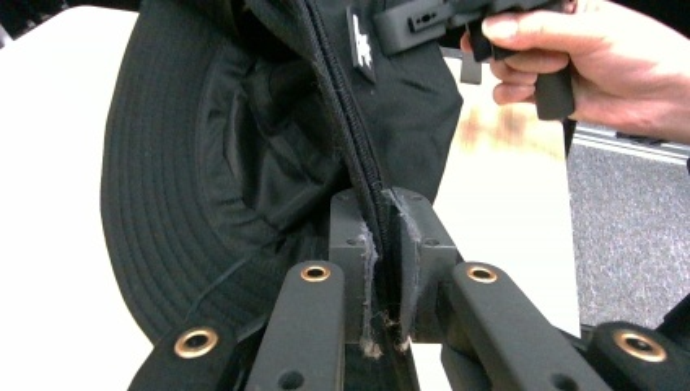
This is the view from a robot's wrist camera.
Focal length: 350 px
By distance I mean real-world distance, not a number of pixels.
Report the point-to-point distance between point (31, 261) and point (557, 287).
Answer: Best guess: 13.5 inches.
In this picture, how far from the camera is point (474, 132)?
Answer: Somewhere near 12.0 inches.
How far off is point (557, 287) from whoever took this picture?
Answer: It's 8.6 inches away.
